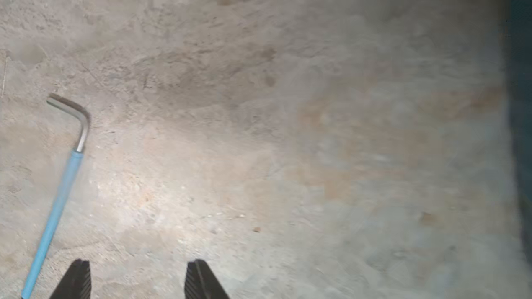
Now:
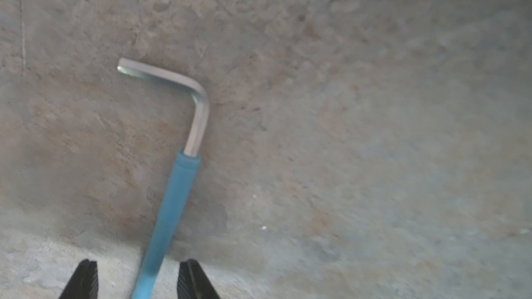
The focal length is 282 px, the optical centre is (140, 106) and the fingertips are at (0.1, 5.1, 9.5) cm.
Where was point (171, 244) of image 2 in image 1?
[68, 202]
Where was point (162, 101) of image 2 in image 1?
[68, 121]
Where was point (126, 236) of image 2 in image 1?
[44, 195]
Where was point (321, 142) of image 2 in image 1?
[143, 154]
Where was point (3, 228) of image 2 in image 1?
out of view
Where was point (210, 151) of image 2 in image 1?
[90, 151]
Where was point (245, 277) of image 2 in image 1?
[107, 229]
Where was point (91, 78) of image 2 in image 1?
[35, 104]
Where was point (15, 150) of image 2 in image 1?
out of view
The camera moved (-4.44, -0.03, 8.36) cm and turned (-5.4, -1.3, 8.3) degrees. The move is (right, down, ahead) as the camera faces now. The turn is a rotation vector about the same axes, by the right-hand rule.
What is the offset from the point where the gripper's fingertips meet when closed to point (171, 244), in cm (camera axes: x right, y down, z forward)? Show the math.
Same point in image 1: (68, 202)
Lens distortion: small
Corrected for the turn = (68, 202) rotated by (5.4, 1.3, -8.3) degrees = (89, 181)
Shift in x = 89 - 171 = -82 px
Pixels from centre = 89 - 140 = -51 px
Depth = (focal length × move right - pixels from centre × move ahead) / shift = (282 × (-4.44) - (-51) × 8.36) / (-82) = (-1252.08 - (-426.36)) / (-82) = -825.72 / (-82) = 10.1 cm
Right of the camera ≈ 1.1 cm
Down from the camera ≈ 4.6 cm
From the fingertips = (right, down, depth) - fingertips = (1.1, 4.6, 10.1) - (0.1, 5.1, 9.5) = (1.0, -0.5, 0.6) cm
Between the fingers? maybe
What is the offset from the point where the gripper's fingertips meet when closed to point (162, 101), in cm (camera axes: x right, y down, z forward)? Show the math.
Same point in image 1: (68, 121)
Lens distortion: small
Corrected for the turn = (68, 121) rotated by (5.4, 1.3, -8.3) degrees = (76, 104)
Shift in x = 76 - 162 = -86 px
Pixels from centre = 76 - 140 = -64 px
Depth = (focal length × move right - pixels from centre × move ahead) / shift = (282 × (-4.44) - (-64) × 8.36) / (-86) = (-1252.08 - (-535.04)) / (-86) = -717.04 / (-86) = 8.3 cm
Right of the camera = (x - centre x) × depth / focal length = (162 - 140) × 8.3 / 282 = 0.6 cm
Down from the camera = (y - centre y) × depth / focal length = (101 - 106) × 8.3 / 282 = -0.1 cm
From the fingertips = (right, down, depth) - fingertips = (0.6, -0.1, 8.3) - (0.1, 5.1, 9.5) = (0.5, -5.2, -1.2) cm
Between the fingers? no
